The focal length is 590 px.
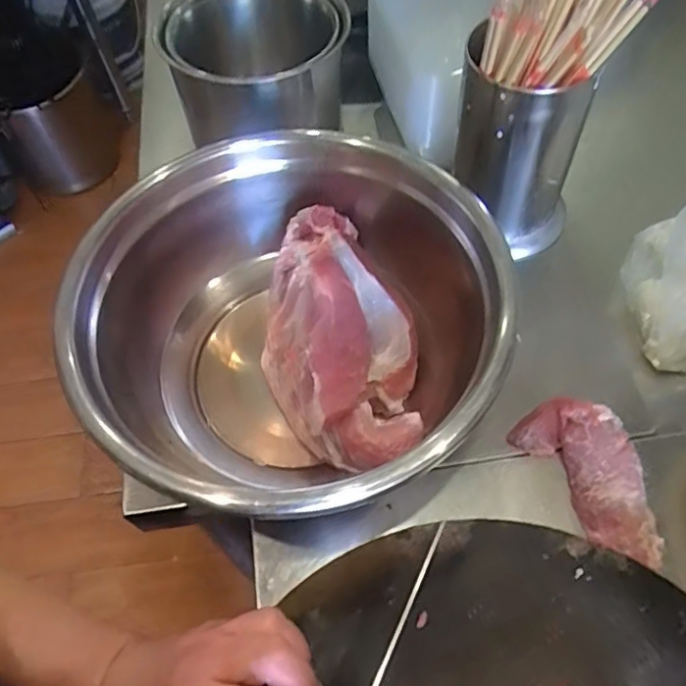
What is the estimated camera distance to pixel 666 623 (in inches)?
13.15

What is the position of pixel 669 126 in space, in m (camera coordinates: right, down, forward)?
(0.806, -0.535, 1.461)

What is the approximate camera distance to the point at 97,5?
1.690 meters

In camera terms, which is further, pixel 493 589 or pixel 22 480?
pixel 22 480

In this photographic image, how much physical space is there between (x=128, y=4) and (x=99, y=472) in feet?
4.323

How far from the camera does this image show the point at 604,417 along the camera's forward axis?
1.403 ft

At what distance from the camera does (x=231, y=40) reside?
642mm

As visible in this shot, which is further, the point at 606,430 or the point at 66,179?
the point at 66,179

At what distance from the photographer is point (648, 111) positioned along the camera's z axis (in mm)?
1429

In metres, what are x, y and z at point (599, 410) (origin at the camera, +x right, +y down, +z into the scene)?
(0.186, 0.049, 0.429)

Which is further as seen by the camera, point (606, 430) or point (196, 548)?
point (196, 548)

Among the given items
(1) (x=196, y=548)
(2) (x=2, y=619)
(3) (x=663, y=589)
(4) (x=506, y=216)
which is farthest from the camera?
(1) (x=196, y=548)

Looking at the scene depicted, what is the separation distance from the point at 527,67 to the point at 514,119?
0.051 m

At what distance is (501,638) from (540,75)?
35.5 cm

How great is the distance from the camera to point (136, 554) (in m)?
1.055

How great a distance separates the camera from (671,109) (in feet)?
4.697

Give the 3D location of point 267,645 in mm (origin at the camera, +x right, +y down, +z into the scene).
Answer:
(-37, 148, 289)

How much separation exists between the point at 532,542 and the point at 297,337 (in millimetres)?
205

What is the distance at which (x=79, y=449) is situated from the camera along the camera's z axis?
1.210 metres

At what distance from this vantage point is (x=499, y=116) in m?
0.437

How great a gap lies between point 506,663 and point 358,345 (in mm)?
205

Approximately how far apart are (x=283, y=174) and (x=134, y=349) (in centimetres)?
19.0

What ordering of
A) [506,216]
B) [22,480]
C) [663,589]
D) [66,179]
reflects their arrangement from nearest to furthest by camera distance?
[663,589] < [506,216] < [22,480] < [66,179]
